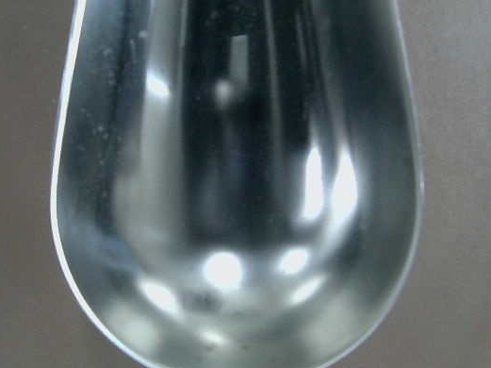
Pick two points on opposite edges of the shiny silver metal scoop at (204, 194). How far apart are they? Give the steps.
True size ≈ 12.1 cm
Opposite edges: (52, 194), (420, 194)
Size in the image = 420 - 52 = 368 px
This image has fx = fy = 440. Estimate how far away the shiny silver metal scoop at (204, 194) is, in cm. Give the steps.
Depth = focal length · true size / size in the image = 440 · 12.1 / 368 = 14.5 cm
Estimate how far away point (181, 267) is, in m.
0.136
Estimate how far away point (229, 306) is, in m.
0.132
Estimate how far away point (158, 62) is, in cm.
13.6
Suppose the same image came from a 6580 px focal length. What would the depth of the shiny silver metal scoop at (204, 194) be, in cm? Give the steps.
Depth = focal length · true size / size in the image = 6580 · 12.1 / 368 = 216.4 cm
